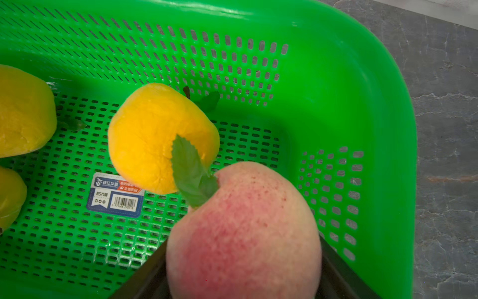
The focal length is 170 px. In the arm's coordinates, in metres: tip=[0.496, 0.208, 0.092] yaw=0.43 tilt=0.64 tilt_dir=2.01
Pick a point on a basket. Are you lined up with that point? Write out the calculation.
Basket: pixel (336, 90)
Going straight down, the gripper lands at: (243, 214)
Gap right in the picture ≈ 0.057 m
Gap up in the picture ≈ 0.083 m
Picture right, in the arm's axes = (cos(yaw), sin(yaw)) = (cos(0.43), sin(0.43)) = (0.909, 0.417)
Picture up, in the arm's axes = (-sin(yaw), cos(yaw)) = (-0.417, 0.909)
Move = gap right * picture right + gap up * picture up = 0.057 * (0.909, 0.417) + 0.083 * (-0.417, 0.909) = (0.017, 0.099) m
Target = tip + move = (0.496, 0.208) + (0.017, 0.099) = (0.513, 0.307) m
Distance to move = sqrt(0.017^2 + 0.099^2) = 0.100 m
Lined up (within 0.02 m)? 0.100 >= 0.02, so no
